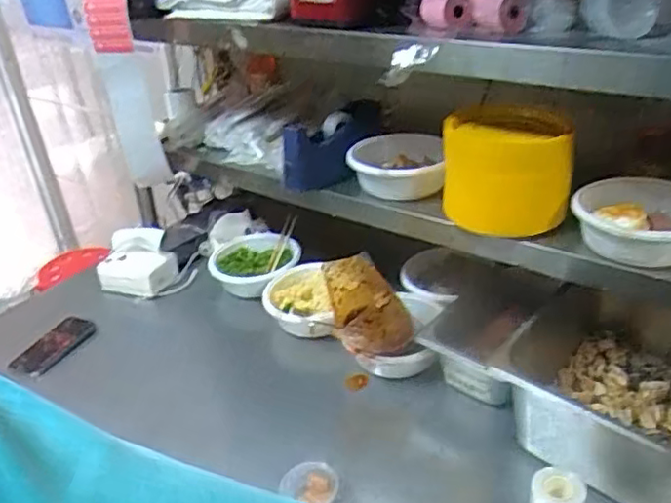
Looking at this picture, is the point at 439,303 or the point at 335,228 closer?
the point at 439,303

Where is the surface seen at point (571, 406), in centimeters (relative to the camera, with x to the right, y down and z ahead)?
(26.4, 17.4, 69.3)

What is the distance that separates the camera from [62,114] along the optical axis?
2688 mm

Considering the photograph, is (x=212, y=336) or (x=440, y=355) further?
(x=212, y=336)

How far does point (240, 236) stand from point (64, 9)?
110.6 cm

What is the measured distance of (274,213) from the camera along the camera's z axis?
4.354ft

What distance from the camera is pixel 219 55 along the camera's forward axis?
1.409m

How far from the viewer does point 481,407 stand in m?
0.908

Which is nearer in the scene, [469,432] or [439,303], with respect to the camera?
[469,432]

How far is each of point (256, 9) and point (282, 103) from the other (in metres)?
0.491

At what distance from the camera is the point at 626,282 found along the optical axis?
0.781m

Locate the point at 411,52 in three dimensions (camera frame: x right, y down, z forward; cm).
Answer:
(9.0, -23.7, 74.5)

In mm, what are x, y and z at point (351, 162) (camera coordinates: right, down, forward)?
(26, -141, 996)

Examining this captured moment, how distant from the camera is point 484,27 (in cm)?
76.7

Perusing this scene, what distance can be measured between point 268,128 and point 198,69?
51.6cm

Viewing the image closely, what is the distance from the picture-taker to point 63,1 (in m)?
1.924

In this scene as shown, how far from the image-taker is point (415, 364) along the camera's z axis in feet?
3.036

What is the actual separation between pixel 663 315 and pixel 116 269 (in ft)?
3.296

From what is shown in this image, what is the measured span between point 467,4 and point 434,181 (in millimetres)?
258

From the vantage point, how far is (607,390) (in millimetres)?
872

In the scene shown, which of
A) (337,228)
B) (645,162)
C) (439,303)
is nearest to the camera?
(645,162)

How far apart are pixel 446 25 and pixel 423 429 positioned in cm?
60.6

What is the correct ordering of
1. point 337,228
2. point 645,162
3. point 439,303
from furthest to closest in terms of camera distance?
point 337,228 > point 439,303 > point 645,162
